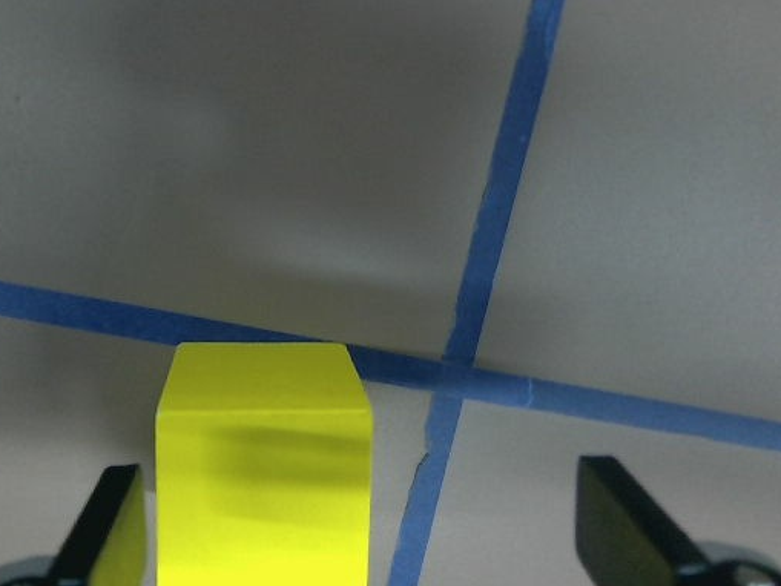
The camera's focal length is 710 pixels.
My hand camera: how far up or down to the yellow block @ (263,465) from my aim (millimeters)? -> up by 3
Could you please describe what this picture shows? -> A bright yellow block sits between the dark fingers of a gripper, above a grey surface marked with crossing strips of blue tape.
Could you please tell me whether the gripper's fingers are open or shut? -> The gripper's fingers are open.
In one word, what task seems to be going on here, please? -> Grasping
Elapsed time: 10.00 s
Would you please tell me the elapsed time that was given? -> The elapsed time given is 10.00 s.
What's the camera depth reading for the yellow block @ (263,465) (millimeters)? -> 159
